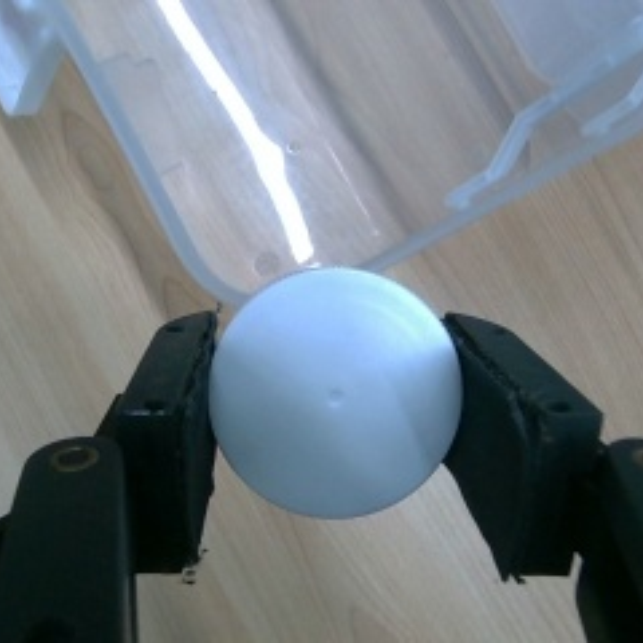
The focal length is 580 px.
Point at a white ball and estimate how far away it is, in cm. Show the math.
Location: (336, 368)
Edges: (336, 269), (336, 515)
Apparent span = 515 - 269 = 246 px
Real span ≈ 3.8 cm
Distance = focal length · real span / apparent span = 580 · 3.8 / 246 = 9.0 cm
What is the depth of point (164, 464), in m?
0.073
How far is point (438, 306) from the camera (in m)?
0.285
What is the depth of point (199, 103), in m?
0.290
